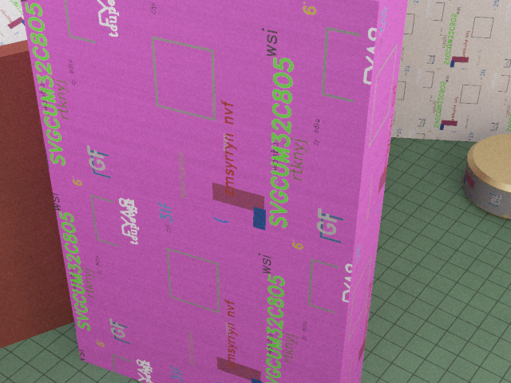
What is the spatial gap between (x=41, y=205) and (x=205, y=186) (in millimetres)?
150

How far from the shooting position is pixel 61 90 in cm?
46.7

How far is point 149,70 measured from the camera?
43.5 centimetres

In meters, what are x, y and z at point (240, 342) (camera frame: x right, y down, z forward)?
(-0.009, 0.090, 0.526)

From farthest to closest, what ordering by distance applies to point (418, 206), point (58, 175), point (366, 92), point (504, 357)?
point (418, 206) → point (504, 357) → point (58, 175) → point (366, 92)

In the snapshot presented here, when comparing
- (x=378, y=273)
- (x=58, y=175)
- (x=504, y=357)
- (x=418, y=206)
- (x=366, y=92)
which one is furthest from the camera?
(x=418, y=206)

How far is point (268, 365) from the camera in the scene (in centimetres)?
52.8

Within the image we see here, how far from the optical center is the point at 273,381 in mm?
534

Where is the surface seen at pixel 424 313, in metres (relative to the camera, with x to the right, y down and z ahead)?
(0.123, 0.089, 0.646)

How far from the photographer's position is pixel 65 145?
49.0 cm

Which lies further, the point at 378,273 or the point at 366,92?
the point at 378,273

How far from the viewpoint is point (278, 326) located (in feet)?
1.655

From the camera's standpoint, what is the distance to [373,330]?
63.1 cm

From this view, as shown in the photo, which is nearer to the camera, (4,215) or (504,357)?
(4,215)

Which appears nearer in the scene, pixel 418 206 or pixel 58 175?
pixel 58 175

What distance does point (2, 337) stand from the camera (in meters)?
0.611

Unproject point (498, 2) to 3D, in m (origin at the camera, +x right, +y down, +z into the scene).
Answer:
(0.202, -0.157, 0.734)

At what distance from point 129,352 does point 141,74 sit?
0.216 metres

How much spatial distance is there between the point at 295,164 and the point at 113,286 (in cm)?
17.1

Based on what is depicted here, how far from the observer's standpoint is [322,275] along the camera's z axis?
1.533 ft

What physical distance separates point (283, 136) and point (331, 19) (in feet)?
0.227

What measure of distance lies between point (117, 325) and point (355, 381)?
0.156m

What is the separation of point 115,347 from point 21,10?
24.1cm
